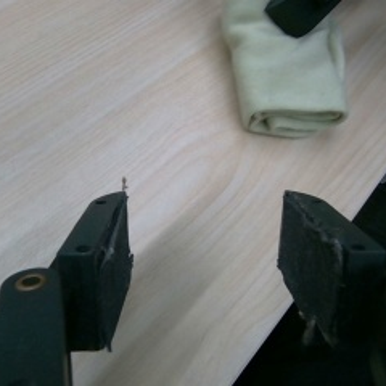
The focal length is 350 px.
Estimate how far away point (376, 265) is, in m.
0.065
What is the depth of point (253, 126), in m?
0.162
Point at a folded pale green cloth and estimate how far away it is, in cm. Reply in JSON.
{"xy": [284, 73], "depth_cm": 16.3}
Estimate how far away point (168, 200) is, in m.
0.142
